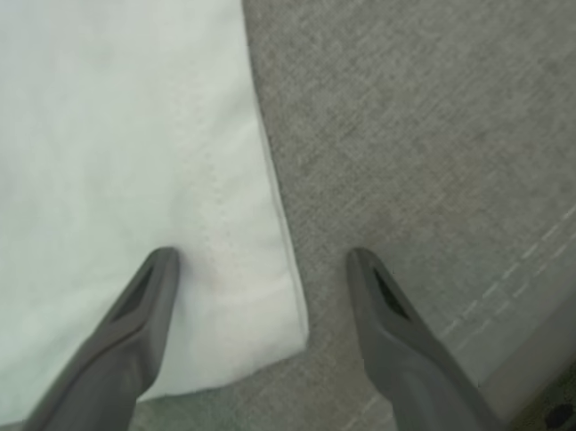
The estimated depth of pixel [246, 306] from the camera is 10.1cm.
Along the camera's viewing axis, pixel [426, 419] is 6.8cm out.
In this image, the depth of pixel [490, 26] is roughly 10.2cm.
